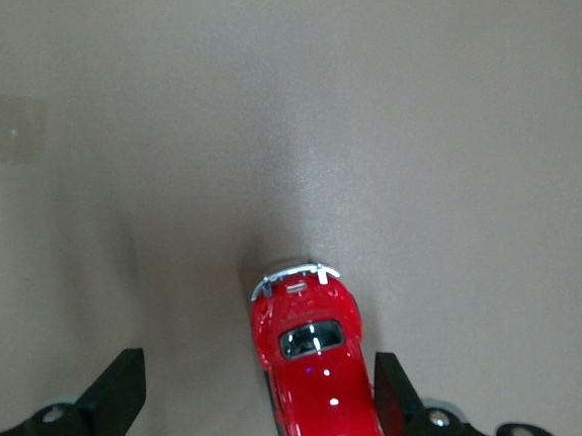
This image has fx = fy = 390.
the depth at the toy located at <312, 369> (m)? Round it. 0.15
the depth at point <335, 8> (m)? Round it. 0.18
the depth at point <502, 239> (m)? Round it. 0.19
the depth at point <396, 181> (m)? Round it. 0.18
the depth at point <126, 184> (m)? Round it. 0.17
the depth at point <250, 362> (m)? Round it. 0.18
